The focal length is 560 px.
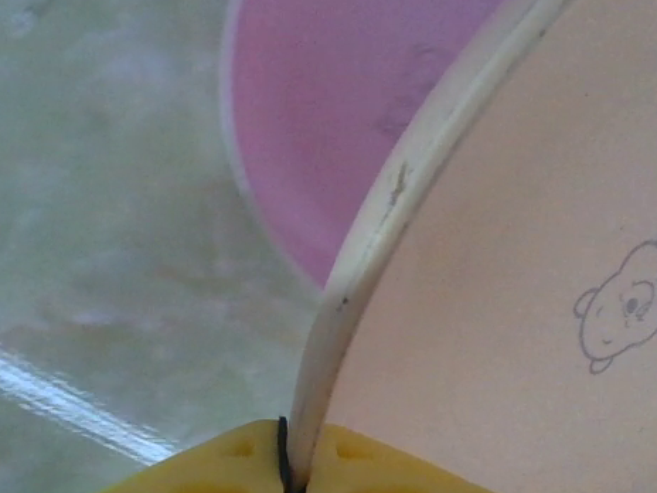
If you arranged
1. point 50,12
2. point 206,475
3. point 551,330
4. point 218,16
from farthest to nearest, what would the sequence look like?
point 218,16
point 50,12
point 551,330
point 206,475

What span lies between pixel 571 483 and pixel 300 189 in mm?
144

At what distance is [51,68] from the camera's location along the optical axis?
187 mm

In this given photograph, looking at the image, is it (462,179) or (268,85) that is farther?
(268,85)

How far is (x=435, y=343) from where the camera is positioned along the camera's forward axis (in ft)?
0.360

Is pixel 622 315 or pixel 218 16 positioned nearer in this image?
pixel 622 315

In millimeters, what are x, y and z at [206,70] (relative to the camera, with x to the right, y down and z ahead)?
(-47, -67, 210)

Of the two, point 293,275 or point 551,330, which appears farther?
point 293,275

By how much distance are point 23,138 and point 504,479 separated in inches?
7.29

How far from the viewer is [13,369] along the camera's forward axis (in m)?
0.205

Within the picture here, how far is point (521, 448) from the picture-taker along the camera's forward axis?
0.455 ft

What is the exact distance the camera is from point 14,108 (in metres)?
0.185

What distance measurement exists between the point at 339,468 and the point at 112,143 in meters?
0.166

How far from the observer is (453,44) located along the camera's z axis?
25.3cm

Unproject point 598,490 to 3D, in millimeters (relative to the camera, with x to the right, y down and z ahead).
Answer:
(77, 70, 164)

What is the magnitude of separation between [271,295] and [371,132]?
84mm

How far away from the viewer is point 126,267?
8.44 inches

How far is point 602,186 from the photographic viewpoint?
11.4 cm

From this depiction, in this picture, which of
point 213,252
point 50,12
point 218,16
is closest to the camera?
point 50,12

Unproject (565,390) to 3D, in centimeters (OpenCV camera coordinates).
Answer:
(5.7, 3.5, 13.8)

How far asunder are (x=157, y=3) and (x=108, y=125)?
0.048m

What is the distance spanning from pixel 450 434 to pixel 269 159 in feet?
0.460

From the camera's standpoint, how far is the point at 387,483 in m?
0.071
